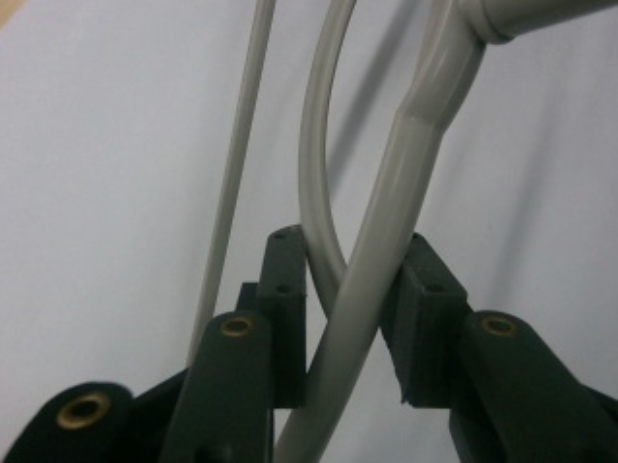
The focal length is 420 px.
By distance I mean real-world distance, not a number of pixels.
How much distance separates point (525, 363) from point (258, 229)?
0.541 feet

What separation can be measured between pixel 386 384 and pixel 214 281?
9.4 centimetres

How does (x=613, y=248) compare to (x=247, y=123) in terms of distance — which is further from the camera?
(x=247, y=123)

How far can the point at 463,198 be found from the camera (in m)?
0.203

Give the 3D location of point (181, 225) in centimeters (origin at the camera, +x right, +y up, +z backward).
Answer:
(-6.8, 0.3, -22.4)

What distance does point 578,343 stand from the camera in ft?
0.558

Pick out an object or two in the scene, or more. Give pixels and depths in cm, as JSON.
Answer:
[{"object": "grey bar", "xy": [382, 250], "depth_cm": 8.4}]

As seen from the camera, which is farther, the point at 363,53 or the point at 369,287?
the point at 363,53

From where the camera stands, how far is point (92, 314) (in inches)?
8.37

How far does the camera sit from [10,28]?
1.063ft

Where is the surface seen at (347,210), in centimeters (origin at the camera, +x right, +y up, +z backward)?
(1.9, 1.1, -21.0)

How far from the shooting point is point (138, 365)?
19.8cm

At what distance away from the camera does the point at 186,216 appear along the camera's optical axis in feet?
0.742

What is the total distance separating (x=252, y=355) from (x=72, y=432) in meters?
0.025

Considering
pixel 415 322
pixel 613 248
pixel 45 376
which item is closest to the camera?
pixel 415 322

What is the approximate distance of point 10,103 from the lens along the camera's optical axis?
28.8 cm

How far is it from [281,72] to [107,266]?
15.0cm

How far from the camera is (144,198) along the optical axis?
0.235 metres
